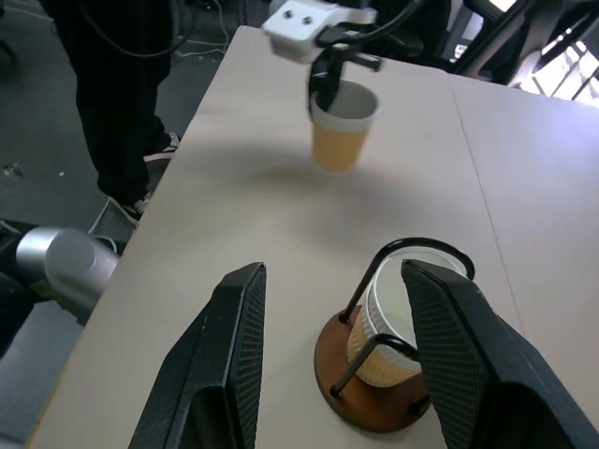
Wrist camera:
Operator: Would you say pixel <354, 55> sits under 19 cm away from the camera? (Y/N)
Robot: N
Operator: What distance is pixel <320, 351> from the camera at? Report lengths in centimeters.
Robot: 31.1
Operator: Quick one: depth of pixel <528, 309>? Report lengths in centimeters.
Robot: 38.3
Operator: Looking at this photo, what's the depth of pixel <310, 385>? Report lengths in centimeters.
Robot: 30.1
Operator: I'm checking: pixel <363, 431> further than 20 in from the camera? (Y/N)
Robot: N
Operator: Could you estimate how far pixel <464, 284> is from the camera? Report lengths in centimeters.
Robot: 8.0
